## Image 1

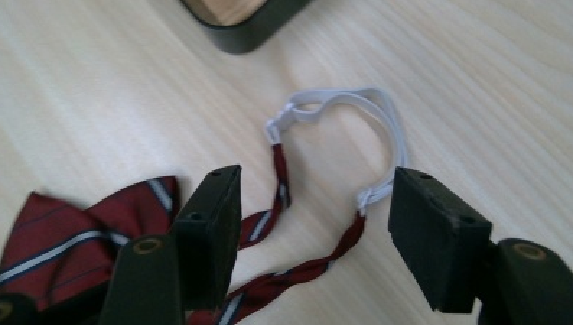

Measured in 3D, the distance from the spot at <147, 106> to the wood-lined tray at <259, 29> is 2.9 in.
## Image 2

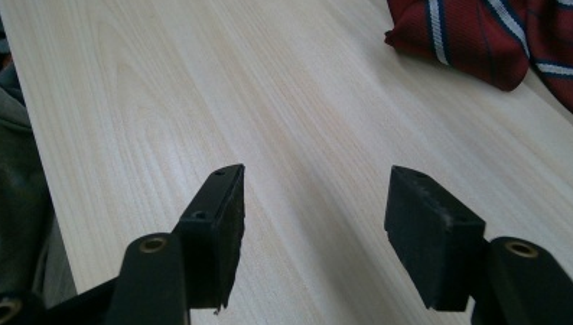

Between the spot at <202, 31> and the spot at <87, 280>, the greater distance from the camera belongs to the spot at <202, 31>.
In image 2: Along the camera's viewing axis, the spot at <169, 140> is 6.9 in out.
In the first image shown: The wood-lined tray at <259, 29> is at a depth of 6.0 in.
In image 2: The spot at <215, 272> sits 2.9 in from the camera.
